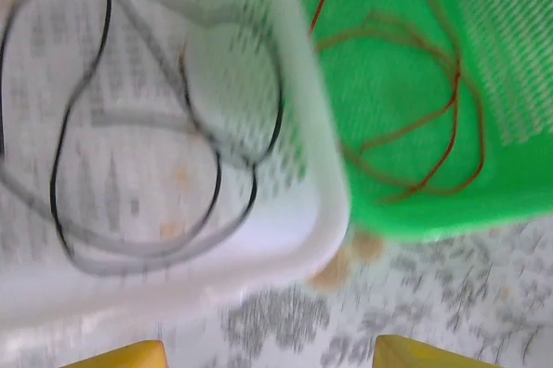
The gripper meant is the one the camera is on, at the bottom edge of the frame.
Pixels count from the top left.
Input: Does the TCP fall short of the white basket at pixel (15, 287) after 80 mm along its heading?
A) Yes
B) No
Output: A) Yes
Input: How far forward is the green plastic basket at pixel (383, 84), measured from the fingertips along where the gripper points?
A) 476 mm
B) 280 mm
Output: B) 280 mm
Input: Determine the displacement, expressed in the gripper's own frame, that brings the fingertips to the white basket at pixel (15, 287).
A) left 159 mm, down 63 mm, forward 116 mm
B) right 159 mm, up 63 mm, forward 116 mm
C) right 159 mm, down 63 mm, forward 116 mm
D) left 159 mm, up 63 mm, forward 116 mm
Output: A) left 159 mm, down 63 mm, forward 116 mm
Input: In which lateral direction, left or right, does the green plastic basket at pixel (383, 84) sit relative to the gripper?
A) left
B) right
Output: B) right
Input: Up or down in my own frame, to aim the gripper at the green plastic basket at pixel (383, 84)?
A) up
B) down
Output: A) up
